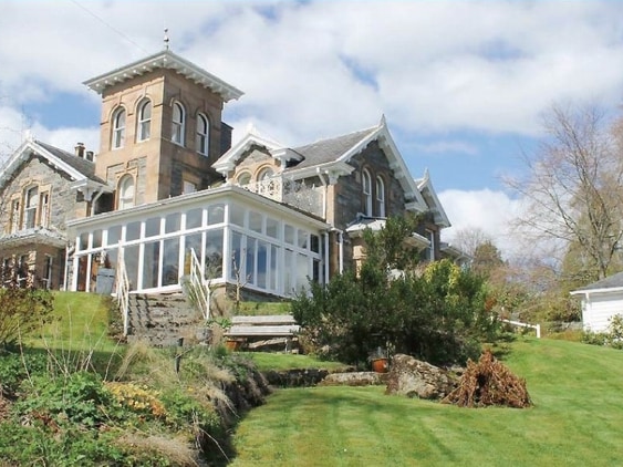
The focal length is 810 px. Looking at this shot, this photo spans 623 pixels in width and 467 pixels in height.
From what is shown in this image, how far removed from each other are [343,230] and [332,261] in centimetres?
124

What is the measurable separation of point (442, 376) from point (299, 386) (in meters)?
2.67

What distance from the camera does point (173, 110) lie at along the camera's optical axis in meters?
31.8

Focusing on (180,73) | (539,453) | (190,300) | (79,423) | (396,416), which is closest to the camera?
(79,423)

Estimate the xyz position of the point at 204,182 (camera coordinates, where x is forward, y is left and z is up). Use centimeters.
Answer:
(3263, 430, 206)

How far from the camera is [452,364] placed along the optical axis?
17.2 meters

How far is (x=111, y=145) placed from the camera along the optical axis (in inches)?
1292

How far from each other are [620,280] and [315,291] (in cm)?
1663

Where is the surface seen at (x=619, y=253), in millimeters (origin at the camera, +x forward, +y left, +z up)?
(39158, -14814, -986)

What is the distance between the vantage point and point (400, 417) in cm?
1058

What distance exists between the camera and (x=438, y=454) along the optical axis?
28.8ft

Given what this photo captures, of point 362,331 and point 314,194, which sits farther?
point 314,194

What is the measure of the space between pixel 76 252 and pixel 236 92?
9.82 m

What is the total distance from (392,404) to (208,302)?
8.86 metres

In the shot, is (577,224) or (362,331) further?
(577,224)

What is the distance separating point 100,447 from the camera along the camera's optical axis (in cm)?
641

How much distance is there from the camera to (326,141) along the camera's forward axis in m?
31.9

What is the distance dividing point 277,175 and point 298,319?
1288 centimetres

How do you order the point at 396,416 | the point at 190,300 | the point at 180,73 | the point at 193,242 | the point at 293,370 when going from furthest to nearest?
the point at 180,73
the point at 193,242
the point at 190,300
the point at 293,370
the point at 396,416

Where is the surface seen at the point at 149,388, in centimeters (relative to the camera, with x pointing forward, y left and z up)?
(879, 175, -168)

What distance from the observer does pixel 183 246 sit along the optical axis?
84.4 ft

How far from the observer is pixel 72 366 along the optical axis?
889cm

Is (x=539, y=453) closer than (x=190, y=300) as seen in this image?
Yes
